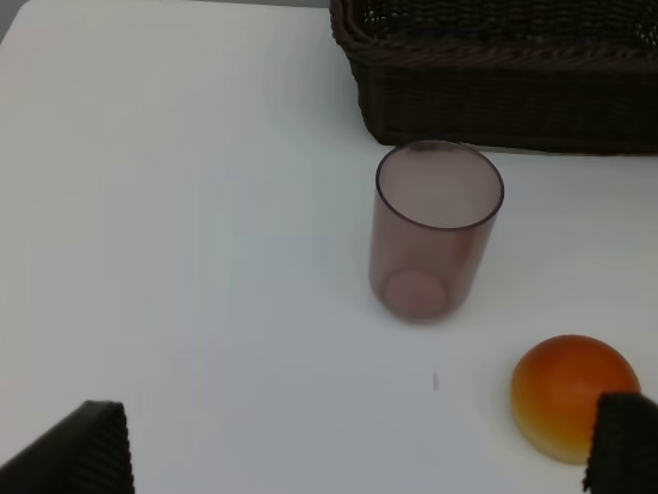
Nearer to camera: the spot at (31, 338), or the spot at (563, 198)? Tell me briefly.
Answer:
the spot at (31, 338)
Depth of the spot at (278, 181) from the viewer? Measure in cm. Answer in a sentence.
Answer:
The spot at (278, 181) sits about 53.4 cm away.
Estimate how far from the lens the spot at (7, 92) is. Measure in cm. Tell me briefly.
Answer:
Depth: 58.4 cm.
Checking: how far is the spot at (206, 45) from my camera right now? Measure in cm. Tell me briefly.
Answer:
Depth: 63.6 cm.
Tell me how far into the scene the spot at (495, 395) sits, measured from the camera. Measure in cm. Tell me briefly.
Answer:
Close to 42.9 cm.
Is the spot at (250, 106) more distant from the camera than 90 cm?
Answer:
no
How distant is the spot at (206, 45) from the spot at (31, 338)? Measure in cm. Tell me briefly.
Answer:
About 31.0 cm, straight-line.
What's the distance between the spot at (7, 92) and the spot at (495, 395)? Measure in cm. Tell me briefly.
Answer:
Just about 44.0 cm.
